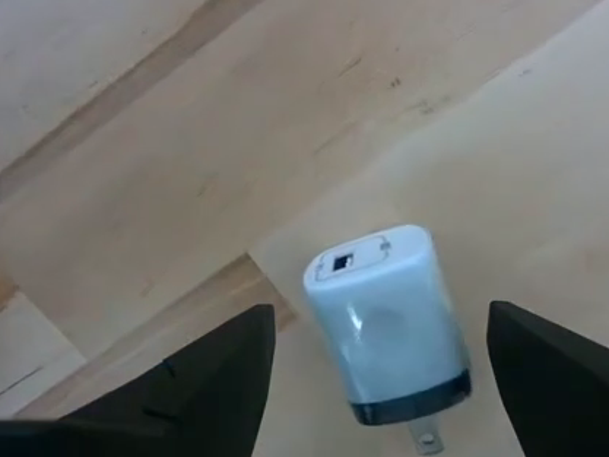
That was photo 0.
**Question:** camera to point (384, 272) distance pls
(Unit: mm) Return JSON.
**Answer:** {"estimate_mm": 91}

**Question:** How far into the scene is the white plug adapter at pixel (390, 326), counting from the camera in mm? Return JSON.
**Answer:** {"estimate_mm": 92}

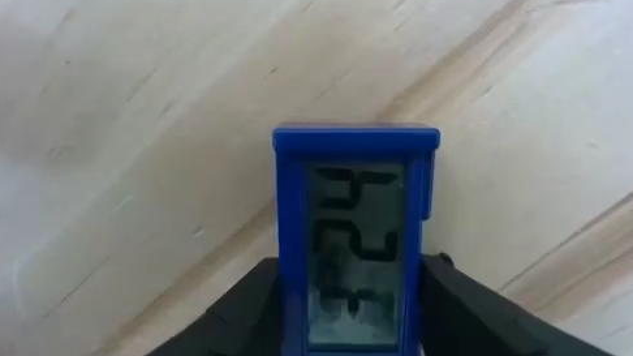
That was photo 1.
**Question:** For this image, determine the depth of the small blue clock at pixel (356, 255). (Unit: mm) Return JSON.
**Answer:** {"estimate_mm": 93}

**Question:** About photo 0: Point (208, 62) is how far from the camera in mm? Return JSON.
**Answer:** {"estimate_mm": 108}

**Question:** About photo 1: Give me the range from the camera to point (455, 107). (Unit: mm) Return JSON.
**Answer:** {"estimate_mm": 97}

